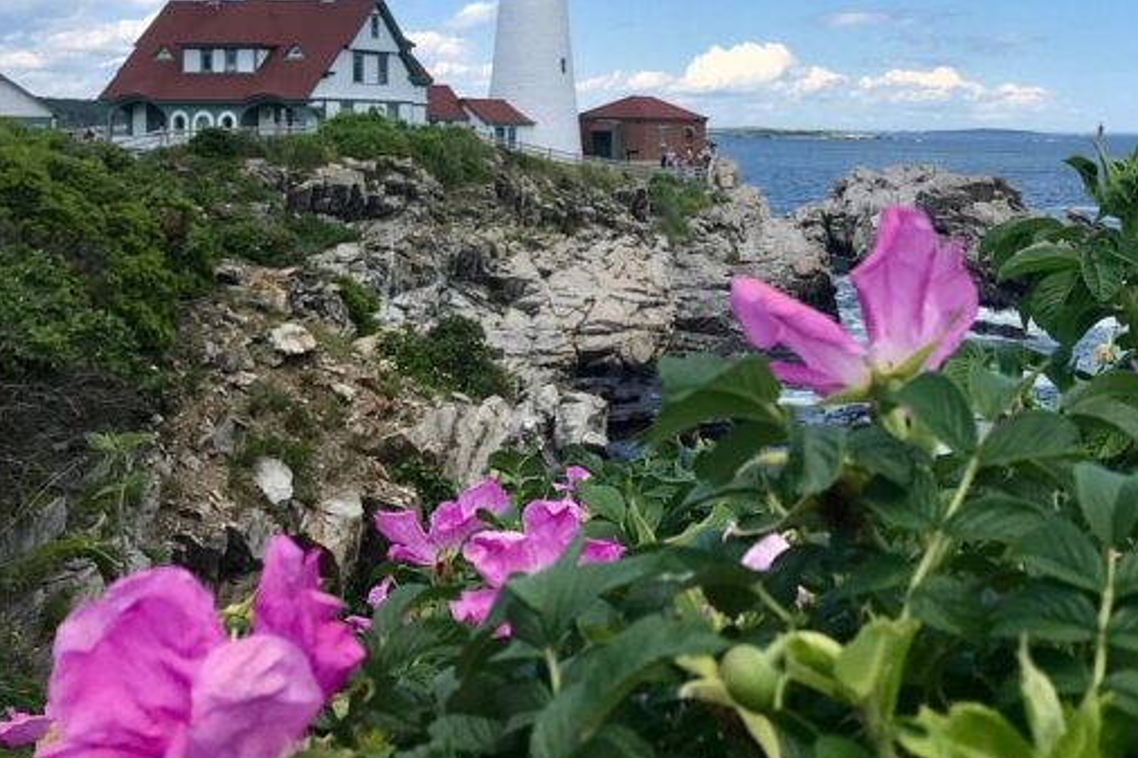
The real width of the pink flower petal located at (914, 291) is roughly 4 cm.
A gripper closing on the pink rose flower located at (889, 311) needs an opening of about 7 cm.
